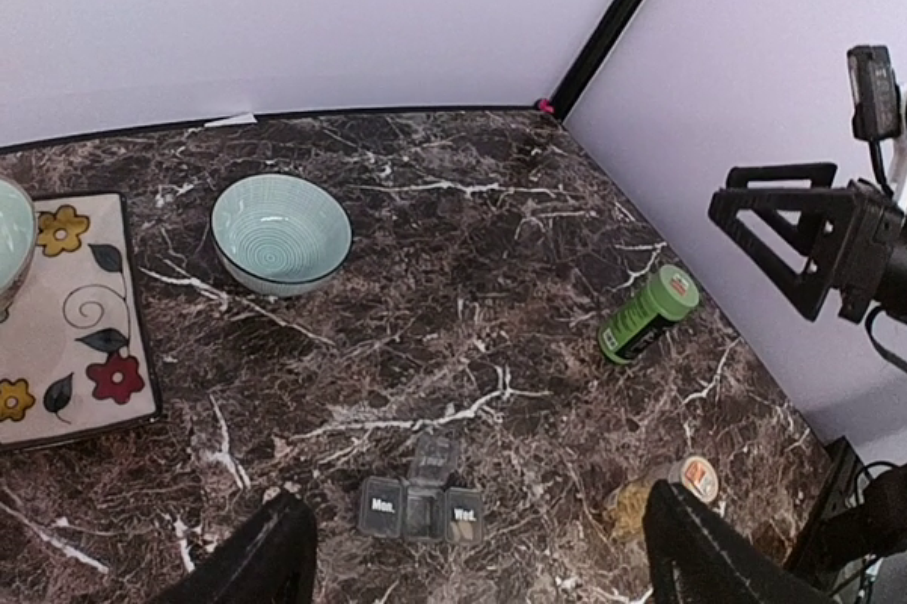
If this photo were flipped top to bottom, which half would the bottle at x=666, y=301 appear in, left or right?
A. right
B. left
A
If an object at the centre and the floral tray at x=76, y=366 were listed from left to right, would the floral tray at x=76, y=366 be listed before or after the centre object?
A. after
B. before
B
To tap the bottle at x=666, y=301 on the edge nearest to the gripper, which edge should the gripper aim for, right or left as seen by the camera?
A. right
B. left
B
